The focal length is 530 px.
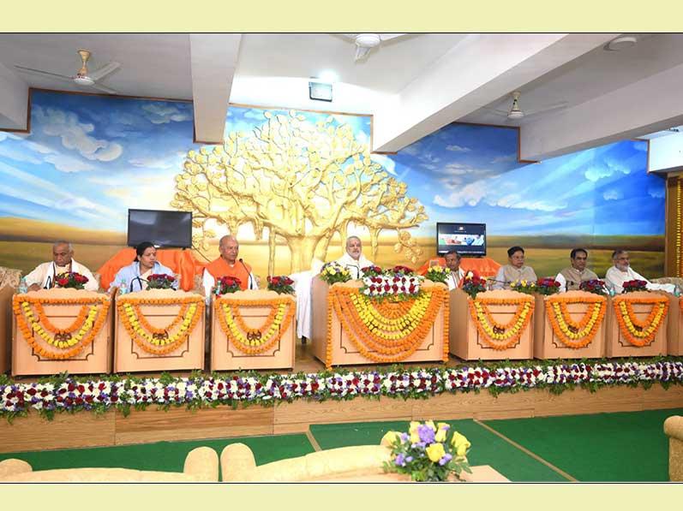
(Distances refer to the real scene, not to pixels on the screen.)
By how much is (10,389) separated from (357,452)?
3.58 metres

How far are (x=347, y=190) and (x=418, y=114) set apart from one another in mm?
2285

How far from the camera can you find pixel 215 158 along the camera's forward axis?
334 inches

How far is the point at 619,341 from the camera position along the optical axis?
5941 mm

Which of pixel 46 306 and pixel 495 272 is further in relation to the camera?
pixel 495 272

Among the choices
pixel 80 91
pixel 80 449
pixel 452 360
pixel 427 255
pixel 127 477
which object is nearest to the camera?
pixel 127 477

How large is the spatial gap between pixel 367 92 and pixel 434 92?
162 centimetres

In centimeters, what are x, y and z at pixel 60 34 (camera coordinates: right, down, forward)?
(-305, -240, 578)

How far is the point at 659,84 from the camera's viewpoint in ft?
22.4

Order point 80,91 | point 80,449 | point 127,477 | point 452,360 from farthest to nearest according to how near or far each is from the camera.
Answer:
point 80,91
point 452,360
point 80,449
point 127,477

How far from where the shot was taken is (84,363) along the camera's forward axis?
15.2 feet

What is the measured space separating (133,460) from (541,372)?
400 centimetres

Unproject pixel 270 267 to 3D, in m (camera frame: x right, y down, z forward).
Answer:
(-1.17, 0.20, 8.76)

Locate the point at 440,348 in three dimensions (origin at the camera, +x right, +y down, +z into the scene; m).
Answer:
(1.02, 0.97, 5.51)

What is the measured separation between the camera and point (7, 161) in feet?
25.7

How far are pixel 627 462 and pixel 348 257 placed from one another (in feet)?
12.8

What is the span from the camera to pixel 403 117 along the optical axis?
302 inches

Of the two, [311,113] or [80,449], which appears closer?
[80,449]

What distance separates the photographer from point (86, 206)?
8.08 meters

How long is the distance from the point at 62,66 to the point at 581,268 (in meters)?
7.41

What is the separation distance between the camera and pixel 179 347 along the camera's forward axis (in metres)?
4.84

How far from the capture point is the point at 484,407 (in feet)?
18.0

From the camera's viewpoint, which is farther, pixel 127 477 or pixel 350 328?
pixel 350 328
